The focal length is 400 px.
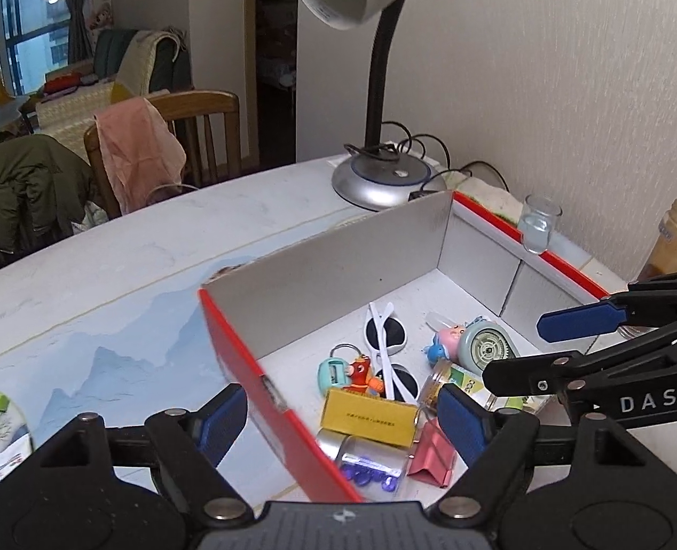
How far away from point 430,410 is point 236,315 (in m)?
0.18

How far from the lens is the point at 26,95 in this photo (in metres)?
2.80

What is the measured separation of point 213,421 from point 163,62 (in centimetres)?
205.9

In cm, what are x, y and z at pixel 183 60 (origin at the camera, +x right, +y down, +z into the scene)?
(-77.8, -109.0, 169.9)

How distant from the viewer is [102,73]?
107.04 inches

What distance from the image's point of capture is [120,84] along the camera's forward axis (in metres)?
1.94

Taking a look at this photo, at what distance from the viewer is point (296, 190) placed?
1.989 ft

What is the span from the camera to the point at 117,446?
0.08 meters

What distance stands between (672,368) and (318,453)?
0.542 ft

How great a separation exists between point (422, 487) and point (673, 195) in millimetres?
543

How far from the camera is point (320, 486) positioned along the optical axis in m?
0.21

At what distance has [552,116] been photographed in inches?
21.98

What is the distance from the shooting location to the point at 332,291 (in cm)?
37.5

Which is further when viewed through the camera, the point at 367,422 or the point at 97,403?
the point at 97,403

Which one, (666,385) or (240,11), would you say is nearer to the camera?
(666,385)

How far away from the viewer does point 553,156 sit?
23.11 inches

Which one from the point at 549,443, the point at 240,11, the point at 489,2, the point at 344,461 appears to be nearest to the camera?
the point at 549,443

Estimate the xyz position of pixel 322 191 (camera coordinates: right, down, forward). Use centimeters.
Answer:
(-2.5, -12.8, 60.7)

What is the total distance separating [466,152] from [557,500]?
2.518ft

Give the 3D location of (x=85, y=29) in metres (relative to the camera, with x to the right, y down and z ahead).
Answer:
(-2.775, -2.751, 3.120)

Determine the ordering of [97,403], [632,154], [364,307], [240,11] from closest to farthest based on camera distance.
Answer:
[97,403] → [364,307] → [632,154] → [240,11]

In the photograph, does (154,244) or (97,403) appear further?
(154,244)

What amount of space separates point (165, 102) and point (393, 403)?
1.04 meters
